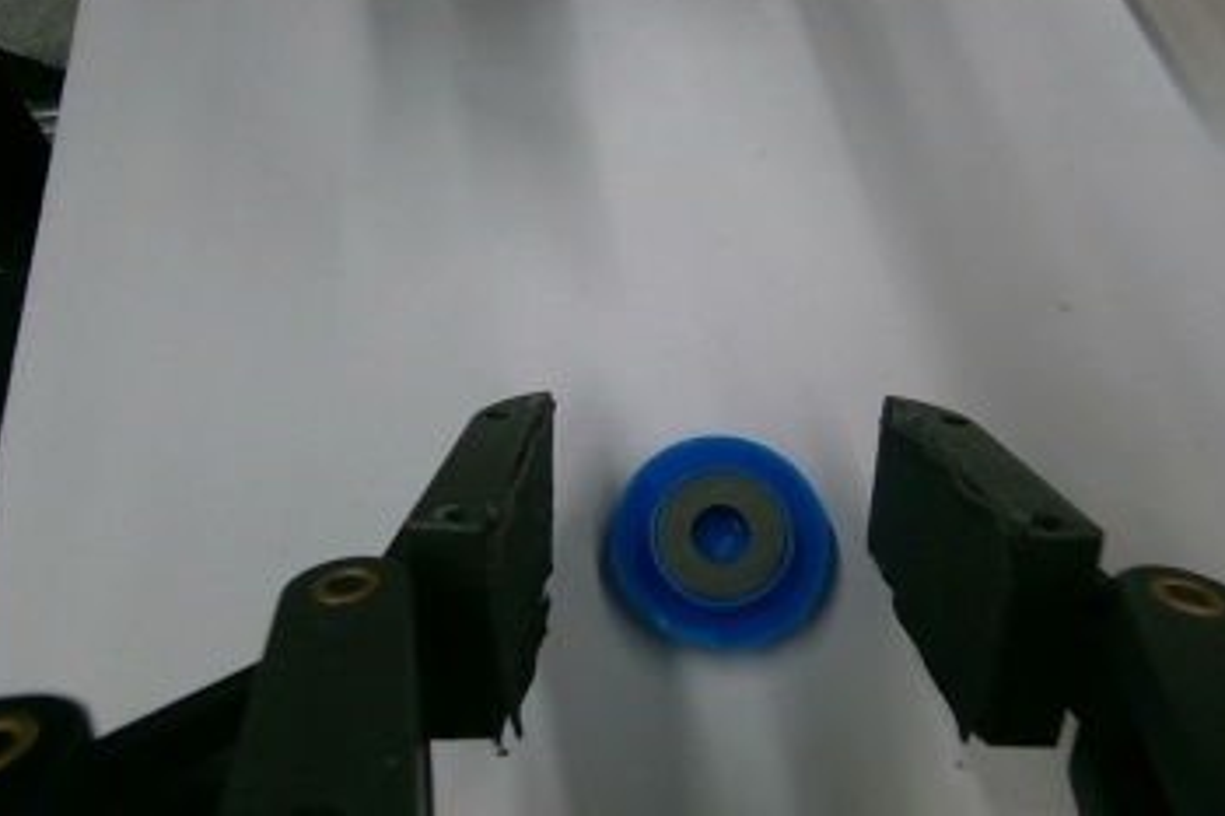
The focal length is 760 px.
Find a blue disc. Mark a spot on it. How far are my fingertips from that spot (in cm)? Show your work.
Where the fingertips would meet: pixel (699, 440), depth ≈ 11.2 cm
Blue disc: pixel (719, 527), depth ≈ 10.3 cm
Forward = object depth - fingertip depth = 10.3 - 11.2 = -0.9 cm
Right of the fingertips ≈ 0.2 cm
Down from the fingertips ≈ 1.1 cm
Straight-line distance = √(forward² + right² + down²) = √((-0.9)² + 0.2² + 1.1²) = 1.4 cm
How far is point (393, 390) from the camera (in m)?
0.120
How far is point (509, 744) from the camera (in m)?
0.099
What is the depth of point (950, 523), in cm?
7.3
